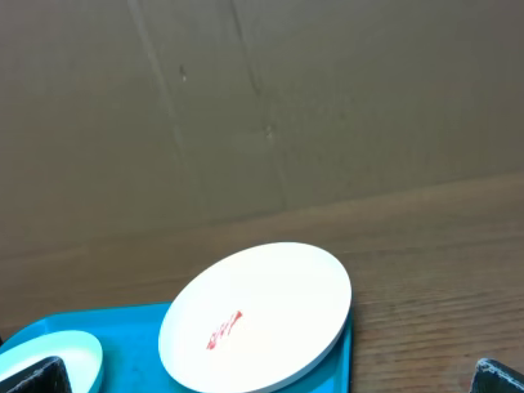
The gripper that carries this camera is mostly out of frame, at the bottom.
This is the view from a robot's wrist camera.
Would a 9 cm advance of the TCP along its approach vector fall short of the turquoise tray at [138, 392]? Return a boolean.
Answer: True
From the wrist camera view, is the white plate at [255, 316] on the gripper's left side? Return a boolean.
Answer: True
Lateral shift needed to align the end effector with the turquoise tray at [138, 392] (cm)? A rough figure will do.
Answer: Left by 12 cm.
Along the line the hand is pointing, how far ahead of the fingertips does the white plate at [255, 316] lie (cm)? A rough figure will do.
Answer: 27 cm.
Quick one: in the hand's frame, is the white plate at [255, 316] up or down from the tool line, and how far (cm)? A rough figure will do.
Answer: Down by 18 cm.
